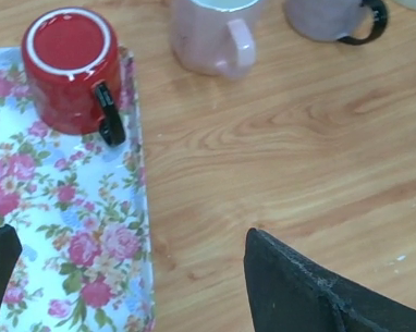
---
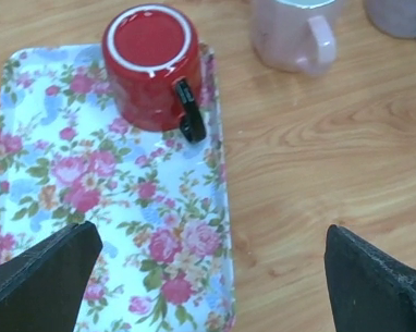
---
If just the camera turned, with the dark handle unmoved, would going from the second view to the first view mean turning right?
yes

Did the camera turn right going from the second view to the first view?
yes

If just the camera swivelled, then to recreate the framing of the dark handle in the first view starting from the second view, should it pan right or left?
right

